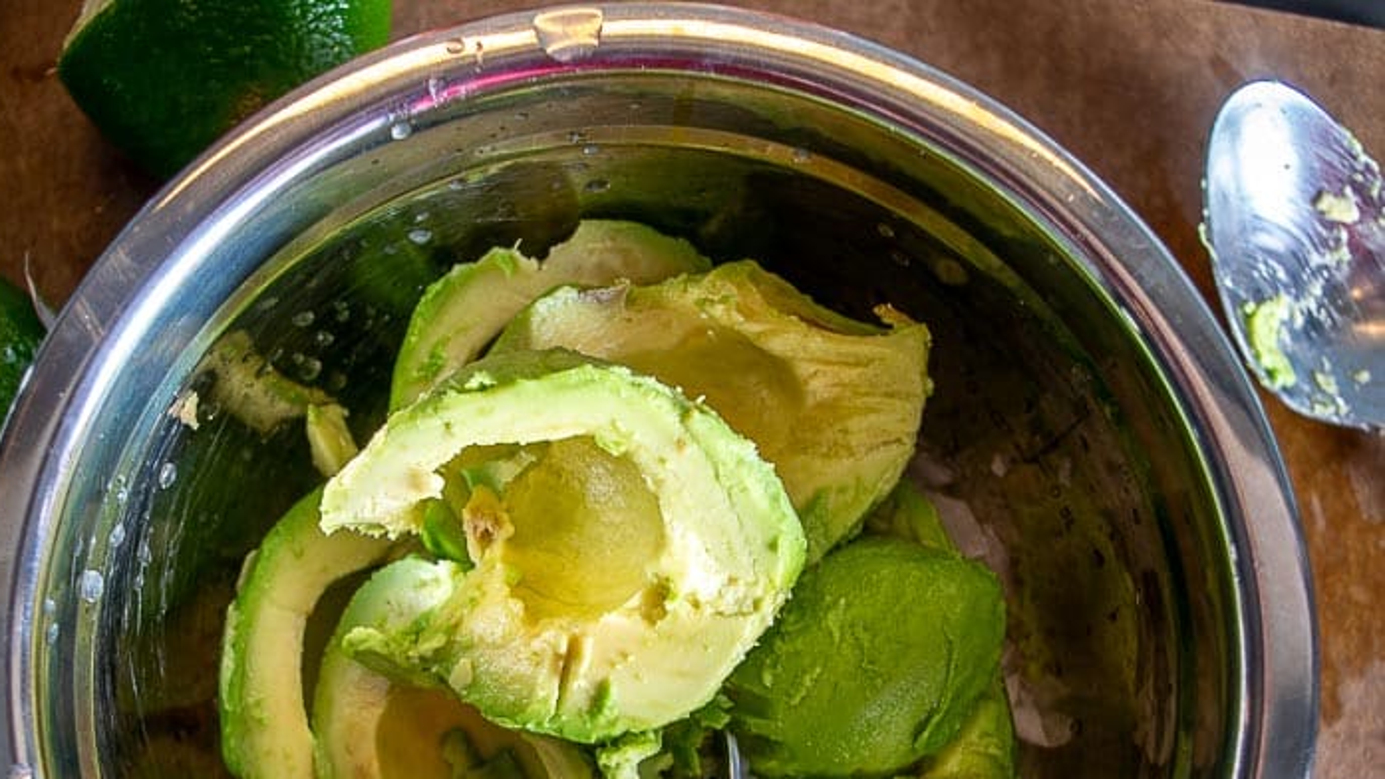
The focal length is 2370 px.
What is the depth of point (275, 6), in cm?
41.6
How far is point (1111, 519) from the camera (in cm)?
41.3
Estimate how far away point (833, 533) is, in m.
0.409
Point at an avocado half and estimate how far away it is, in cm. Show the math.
Location: (569, 547)
Opposite edges: (322, 511), (795, 575)
Span in pixels = sqrt((795 - 322)^2 + (575 - 511)^2) = 477 px
Physical span: about 7.6 cm
Distance = focal length * physical span / span in pixels = 2370 * 7.6 / 477 = 37.8 cm
